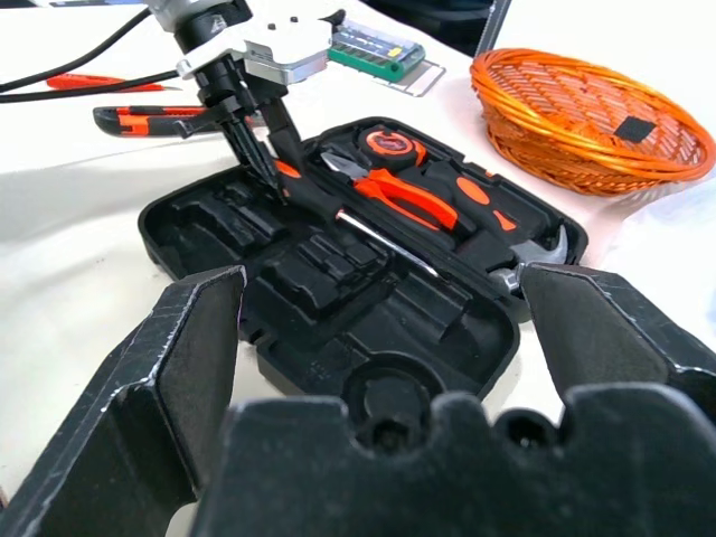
For the tape measure at <386, 143> and pixel <655, 310>, which is farther from the camera? The more distant is the tape measure at <386, 143>.
Does the camera see the utility knife at <145, 118> at a greater distance than pixel <276, 286>? True or false? true
Tell me the distance between the camera and pixel <605, 132>. 51.5 cm from the camera.
